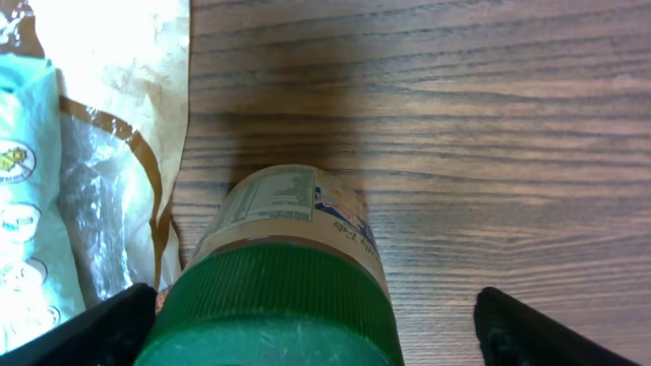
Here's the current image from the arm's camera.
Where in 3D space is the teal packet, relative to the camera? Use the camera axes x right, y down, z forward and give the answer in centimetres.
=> -9.6, 4.1, 11.2
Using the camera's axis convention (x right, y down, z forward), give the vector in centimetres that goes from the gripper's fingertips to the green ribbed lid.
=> -0.9, -1.0, -2.9
